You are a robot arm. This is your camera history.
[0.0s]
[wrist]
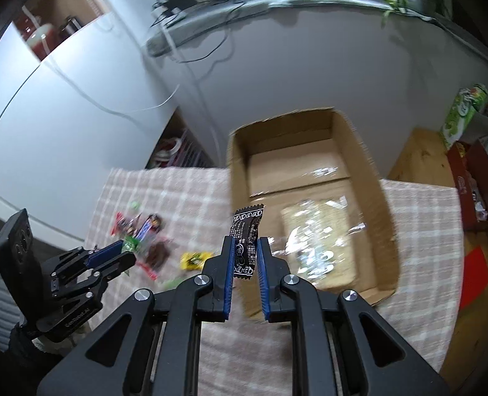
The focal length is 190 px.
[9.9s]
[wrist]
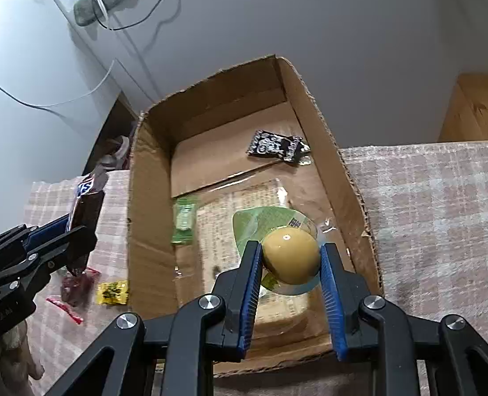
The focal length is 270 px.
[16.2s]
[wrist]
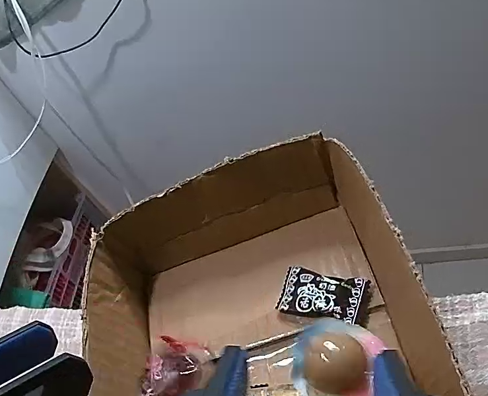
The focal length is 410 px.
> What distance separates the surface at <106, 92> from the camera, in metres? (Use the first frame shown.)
Roughly 0.398 m from the viewpoint.
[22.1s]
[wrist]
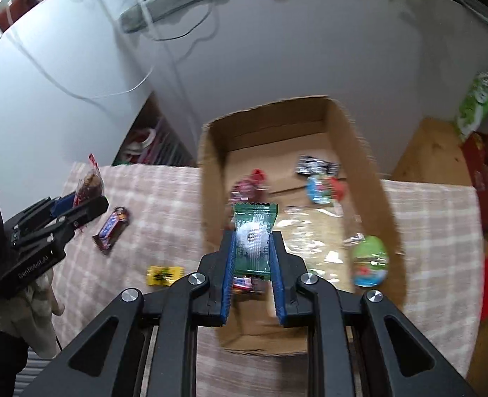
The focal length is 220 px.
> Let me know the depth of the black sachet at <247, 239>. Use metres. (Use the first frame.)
About 0.124 m from the camera.
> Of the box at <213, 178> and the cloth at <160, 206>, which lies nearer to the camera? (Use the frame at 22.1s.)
The nearer one is the box.
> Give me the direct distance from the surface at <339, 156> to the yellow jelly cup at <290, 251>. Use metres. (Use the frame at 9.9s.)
The distance is about 0.090 m.
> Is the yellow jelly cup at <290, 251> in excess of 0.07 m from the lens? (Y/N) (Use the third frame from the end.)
Y
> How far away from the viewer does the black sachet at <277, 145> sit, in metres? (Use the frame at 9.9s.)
Depth: 0.252 m.
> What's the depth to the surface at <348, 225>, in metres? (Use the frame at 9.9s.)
Estimated at 0.183 m.
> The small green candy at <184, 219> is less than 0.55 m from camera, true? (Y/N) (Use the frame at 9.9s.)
Y
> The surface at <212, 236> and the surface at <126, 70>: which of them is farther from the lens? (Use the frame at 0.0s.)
The farther one is the surface at <126, 70>.
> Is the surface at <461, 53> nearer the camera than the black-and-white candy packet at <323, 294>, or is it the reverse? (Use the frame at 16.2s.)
The black-and-white candy packet at <323, 294> is nearer.
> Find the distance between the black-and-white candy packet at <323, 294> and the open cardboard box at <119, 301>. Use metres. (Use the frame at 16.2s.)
The distance is about 0.130 m.
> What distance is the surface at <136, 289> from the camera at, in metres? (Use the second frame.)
Maybe 0.194 m.
